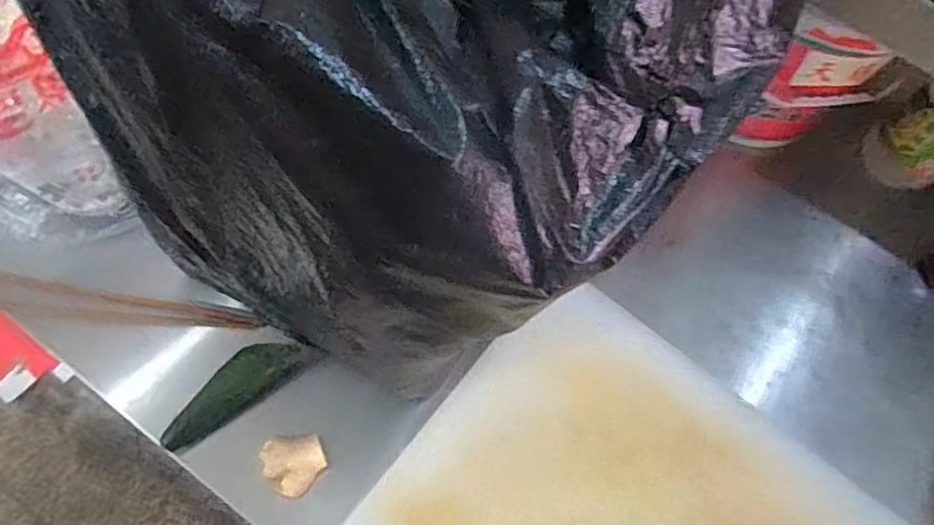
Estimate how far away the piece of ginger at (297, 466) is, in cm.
49.3
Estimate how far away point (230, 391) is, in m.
0.506
